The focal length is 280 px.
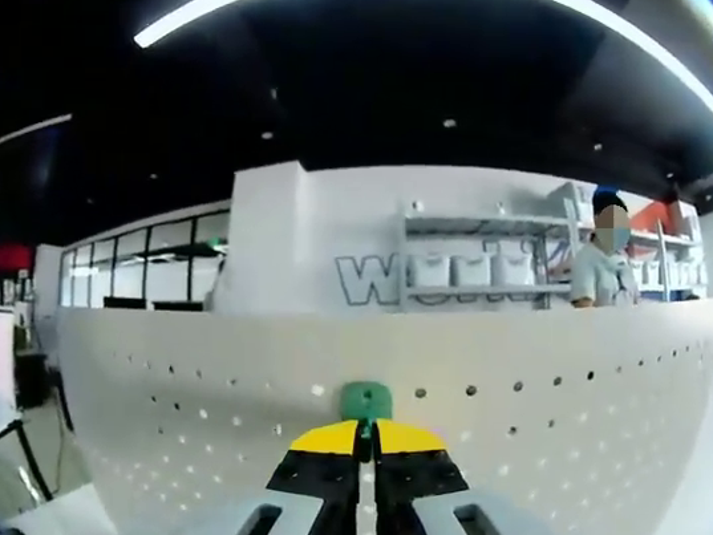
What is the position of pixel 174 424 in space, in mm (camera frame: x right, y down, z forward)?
(-126, 103, 140)

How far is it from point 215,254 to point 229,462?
3.720 metres

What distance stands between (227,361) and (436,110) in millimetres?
2415

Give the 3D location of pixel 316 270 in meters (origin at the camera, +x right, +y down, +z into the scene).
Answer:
(-0.386, 0.024, 2.713)

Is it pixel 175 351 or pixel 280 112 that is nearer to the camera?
pixel 175 351

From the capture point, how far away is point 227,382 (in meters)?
0.138

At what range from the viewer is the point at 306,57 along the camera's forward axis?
5.061 ft

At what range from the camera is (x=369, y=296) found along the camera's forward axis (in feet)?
8.555

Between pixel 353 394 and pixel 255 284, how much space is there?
255.4cm

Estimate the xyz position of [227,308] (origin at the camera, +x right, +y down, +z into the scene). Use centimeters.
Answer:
(-118.9, 36.1, 238.4)

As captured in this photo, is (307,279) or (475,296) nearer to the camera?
(475,296)

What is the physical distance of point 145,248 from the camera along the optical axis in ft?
11.758

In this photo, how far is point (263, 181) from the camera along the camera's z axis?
2667 mm

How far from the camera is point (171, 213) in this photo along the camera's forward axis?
358.8 cm

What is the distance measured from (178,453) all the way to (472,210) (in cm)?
283.1

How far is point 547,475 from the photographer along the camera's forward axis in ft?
0.336

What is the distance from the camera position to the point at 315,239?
2.761 metres

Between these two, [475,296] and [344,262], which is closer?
[475,296]

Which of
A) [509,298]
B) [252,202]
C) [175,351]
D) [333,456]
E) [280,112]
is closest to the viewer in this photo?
[333,456]

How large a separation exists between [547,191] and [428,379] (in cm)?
324.0

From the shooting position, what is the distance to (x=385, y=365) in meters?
0.128

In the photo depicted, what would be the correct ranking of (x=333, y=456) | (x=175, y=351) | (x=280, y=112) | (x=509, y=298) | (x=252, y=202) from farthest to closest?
(x=252, y=202) → (x=509, y=298) → (x=280, y=112) → (x=175, y=351) → (x=333, y=456)

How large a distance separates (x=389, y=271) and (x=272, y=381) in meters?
2.510
